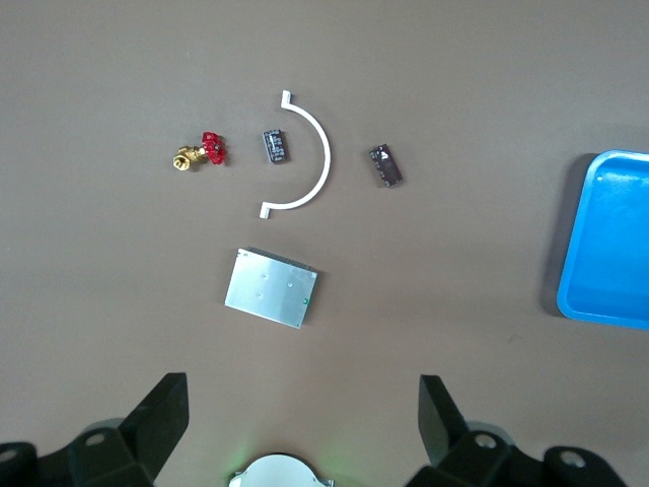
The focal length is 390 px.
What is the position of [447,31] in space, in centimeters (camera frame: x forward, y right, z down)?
(58.5, 18.0, -32.4)

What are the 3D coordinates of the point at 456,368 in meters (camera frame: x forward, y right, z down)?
(0.672, 0.222, 0.208)

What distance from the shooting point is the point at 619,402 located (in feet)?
2.19

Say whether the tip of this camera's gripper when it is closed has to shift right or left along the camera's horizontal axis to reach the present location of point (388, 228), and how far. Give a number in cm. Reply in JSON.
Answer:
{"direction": "right", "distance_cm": 10.9}

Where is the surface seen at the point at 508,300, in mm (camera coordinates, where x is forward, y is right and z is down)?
(648, 299, 88)

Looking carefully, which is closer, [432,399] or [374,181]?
[432,399]

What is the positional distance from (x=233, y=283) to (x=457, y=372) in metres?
0.41

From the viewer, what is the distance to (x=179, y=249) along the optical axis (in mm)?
666

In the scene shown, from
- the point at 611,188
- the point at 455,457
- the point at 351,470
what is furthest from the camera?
the point at 351,470

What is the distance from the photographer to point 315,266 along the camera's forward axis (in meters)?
0.66

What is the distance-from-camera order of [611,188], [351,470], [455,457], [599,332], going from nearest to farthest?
[455,457] < [611,188] < [599,332] < [351,470]

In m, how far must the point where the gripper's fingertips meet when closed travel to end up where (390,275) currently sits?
0.50

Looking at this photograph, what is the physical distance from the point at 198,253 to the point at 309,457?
42.2cm

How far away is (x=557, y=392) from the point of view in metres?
0.67

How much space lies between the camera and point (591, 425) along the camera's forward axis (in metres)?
0.68

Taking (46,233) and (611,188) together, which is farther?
(46,233)

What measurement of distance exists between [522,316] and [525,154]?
0.861 ft

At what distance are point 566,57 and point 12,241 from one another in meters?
0.95

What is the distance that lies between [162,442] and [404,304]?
562 millimetres

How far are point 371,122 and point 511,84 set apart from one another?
21.8cm

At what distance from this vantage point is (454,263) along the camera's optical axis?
0.64 meters

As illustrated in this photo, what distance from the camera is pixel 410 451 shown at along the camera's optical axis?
0.70 meters

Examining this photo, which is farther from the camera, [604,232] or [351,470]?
[351,470]

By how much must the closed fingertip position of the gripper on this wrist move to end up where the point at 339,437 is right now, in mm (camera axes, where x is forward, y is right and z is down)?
(543, 31, 281)

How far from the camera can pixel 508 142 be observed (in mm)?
607

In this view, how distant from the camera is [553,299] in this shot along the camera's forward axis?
643 mm

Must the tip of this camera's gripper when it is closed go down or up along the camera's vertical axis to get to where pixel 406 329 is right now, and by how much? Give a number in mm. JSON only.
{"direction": "down", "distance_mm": 76}
